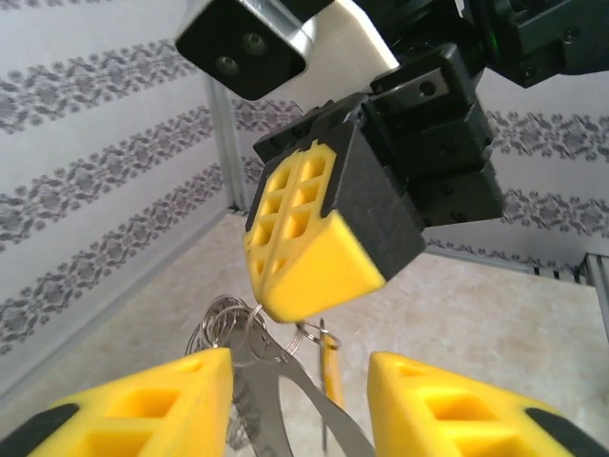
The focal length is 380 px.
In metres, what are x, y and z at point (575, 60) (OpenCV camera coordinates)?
(0.128, -0.079, 0.170)

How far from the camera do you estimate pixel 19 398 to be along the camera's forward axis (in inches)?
19.65

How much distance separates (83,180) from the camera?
0.583m

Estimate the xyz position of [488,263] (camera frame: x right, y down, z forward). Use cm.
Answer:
(35.6, 5.9, 69.6)

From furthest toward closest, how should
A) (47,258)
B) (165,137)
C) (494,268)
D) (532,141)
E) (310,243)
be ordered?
(165,137), (494,268), (532,141), (47,258), (310,243)

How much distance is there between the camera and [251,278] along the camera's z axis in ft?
0.444

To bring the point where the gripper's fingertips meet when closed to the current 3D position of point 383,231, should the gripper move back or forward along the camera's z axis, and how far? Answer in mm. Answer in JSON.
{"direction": "forward", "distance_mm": 38}

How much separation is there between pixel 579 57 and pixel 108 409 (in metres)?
0.222

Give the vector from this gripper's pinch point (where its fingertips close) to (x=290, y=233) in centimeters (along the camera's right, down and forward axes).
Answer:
(-0.3, -3.4, 3.8)

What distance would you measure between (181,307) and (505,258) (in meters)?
0.610

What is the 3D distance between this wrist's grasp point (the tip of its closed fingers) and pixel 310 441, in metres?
0.387

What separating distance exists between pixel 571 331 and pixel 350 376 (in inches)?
12.54

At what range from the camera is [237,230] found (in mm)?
807

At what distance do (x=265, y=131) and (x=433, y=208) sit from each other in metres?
0.704

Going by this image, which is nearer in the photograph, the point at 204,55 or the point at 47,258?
the point at 204,55

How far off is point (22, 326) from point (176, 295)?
0.724 ft

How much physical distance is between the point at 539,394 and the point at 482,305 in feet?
0.500

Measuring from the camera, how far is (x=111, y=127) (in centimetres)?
61.3

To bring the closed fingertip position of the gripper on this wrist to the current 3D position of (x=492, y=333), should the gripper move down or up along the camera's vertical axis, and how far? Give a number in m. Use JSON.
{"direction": "down", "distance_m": 0.110}

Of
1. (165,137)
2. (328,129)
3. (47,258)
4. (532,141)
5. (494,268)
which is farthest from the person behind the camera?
(165,137)

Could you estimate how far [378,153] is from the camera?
0.152 metres

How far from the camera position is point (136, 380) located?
0.073 meters

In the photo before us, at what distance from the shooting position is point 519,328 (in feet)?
1.738

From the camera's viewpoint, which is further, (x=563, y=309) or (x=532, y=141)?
(x=532, y=141)

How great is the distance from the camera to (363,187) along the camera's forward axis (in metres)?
0.128

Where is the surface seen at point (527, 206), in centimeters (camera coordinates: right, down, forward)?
(40.5, -4.5, 65.4)

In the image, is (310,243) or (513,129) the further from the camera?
(513,129)
